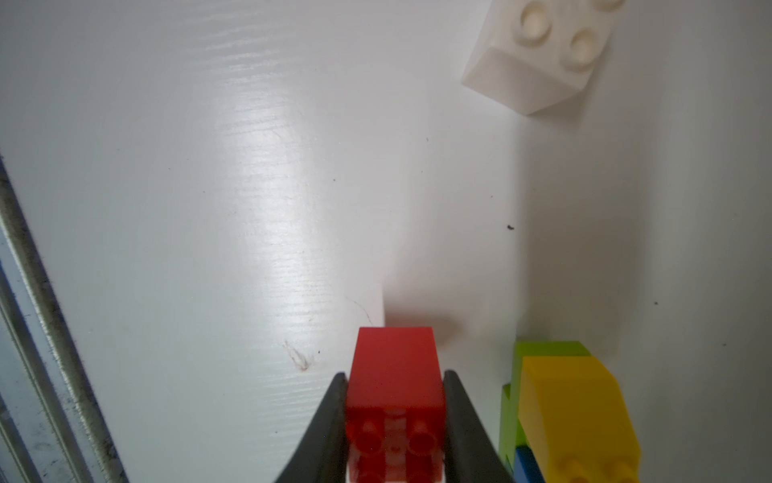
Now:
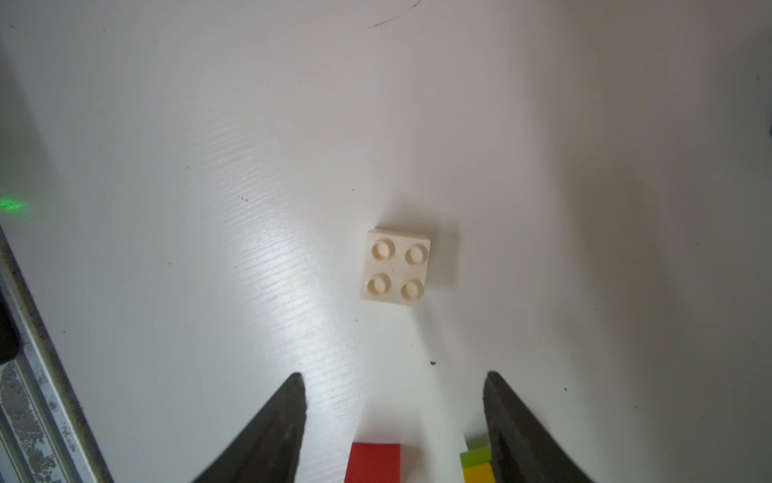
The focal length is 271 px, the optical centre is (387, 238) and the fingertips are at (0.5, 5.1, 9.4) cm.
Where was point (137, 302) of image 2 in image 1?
out of view
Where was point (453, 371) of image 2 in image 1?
[535, 247]
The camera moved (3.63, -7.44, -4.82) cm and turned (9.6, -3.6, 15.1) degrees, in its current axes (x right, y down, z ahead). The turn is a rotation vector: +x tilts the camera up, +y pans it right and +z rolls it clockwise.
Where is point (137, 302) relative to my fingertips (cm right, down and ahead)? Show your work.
Match in image 1: out of view, so can't triangulate
Depth by eye ≈ 17.0 cm
Right of the camera ≈ -15.8 cm
Down from the camera ≈ 3.7 cm
Offset = (right, down, depth) - fingertips = (-15.8, 3.7, 17.0) - (0.5, 5.1, 9.4) = (-16.3, -1.4, 7.6) cm
Would closing now pinch that exact spot? no
